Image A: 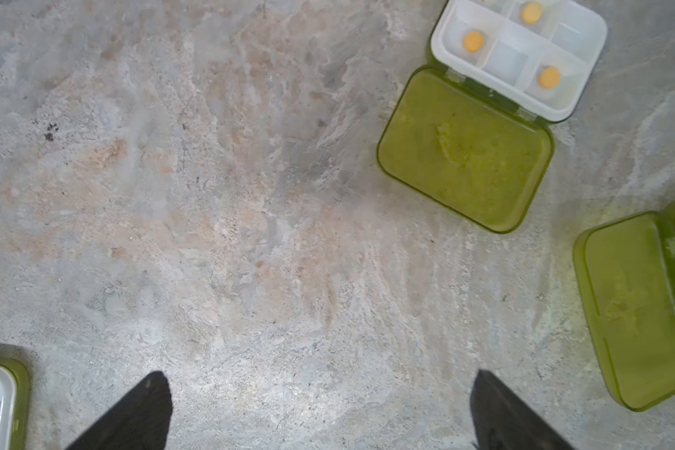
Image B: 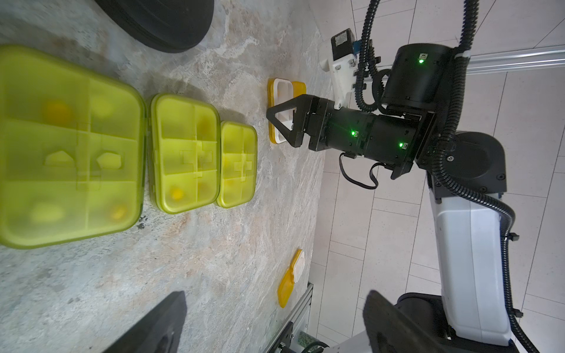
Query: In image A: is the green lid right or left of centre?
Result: right
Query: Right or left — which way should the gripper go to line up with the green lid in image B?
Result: left
